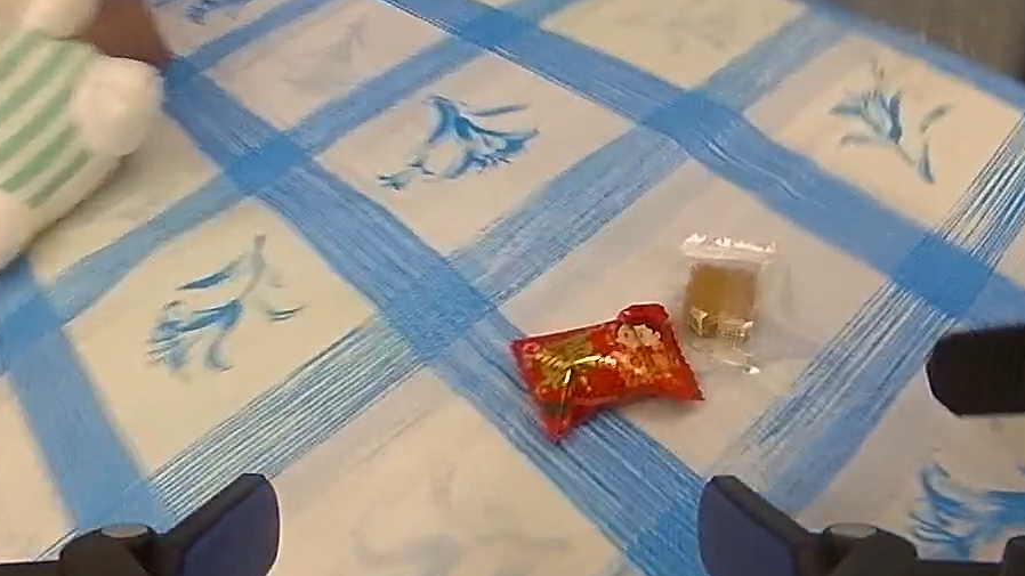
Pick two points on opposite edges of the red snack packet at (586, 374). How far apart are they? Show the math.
Physical span ≈ 4.4 cm
Edges: (529, 391), (679, 348)
Apparent span = sqrt((679 - 529)^2 + (391 - 348)^2) = 156 px
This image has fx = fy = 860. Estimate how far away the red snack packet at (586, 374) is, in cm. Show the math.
Distance from the camera = focal length * physical span / apparent span = 860 * 4.4 / 156 = 24.3 cm
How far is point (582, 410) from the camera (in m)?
0.23
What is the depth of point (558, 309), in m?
0.26
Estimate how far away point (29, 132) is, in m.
0.30
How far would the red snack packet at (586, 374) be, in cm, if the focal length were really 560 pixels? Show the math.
Distance from the camera = focal length * physical span / apparent span = 560 * 4.4 / 156 = 15.8 cm
